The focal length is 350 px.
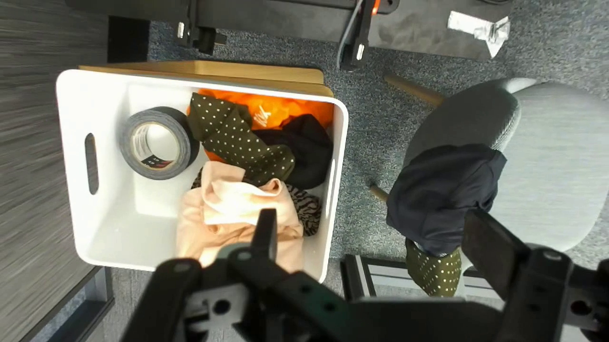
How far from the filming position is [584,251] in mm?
1433

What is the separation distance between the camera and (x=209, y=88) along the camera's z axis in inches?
18.70

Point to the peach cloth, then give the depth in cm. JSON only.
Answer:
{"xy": [228, 204], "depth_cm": 54.9}

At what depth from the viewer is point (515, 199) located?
0.842 metres

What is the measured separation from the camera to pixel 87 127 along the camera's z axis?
0.514 meters

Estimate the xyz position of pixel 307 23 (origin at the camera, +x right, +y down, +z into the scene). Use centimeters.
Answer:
(0.2, -20.4, 48.0)

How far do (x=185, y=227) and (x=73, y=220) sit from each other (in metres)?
0.159

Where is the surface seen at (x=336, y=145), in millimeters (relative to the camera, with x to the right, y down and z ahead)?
(44, -40, 511)

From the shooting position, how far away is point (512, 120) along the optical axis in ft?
1.676

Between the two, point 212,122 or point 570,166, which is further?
point 570,166

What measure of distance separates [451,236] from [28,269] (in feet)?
3.057

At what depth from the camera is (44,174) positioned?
2.663ft

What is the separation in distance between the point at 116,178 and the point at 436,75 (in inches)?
41.53

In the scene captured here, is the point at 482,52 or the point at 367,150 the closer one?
the point at 482,52

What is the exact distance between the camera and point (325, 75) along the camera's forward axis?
3.996ft

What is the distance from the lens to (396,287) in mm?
1501

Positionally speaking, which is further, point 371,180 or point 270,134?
point 371,180

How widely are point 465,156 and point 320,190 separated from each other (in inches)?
9.62
